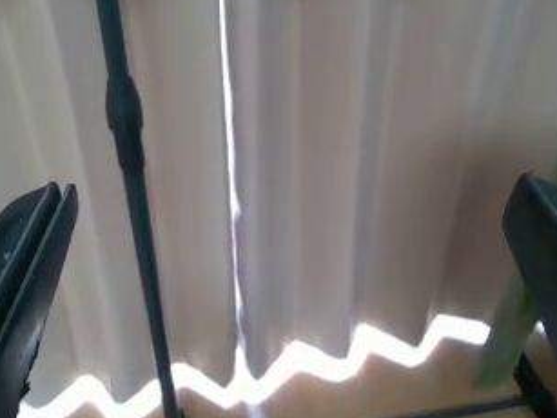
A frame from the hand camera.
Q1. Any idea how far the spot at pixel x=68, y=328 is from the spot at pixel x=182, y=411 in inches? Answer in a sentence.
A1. The spot at pixel x=68, y=328 and the spot at pixel x=182, y=411 are 10.9 inches apart.

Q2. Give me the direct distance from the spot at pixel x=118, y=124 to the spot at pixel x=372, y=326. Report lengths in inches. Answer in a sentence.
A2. As the crow flies, the spot at pixel x=118, y=124 to the spot at pixel x=372, y=326 is 33.9 inches.

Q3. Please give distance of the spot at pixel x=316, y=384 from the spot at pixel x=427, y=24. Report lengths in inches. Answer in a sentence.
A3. The Euclidean distance from the spot at pixel x=316, y=384 to the spot at pixel x=427, y=24 measures 29.6 inches.

